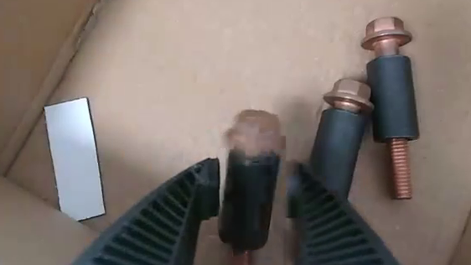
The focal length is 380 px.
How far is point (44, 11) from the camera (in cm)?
14.1
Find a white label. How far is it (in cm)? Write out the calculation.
Location: (74, 158)
Opposite edges: (65, 102), (85, 220)
Span in the image = √((85 − 65)² + (220 − 102)²) = 120 px
Actual span ≈ 5.0 cm
Distance from the camera = focal length × actual span ÷ span in the image = 380 × 5.0 ÷ 120 = 15.8 cm
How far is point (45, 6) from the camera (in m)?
0.141
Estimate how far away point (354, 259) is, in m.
0.085
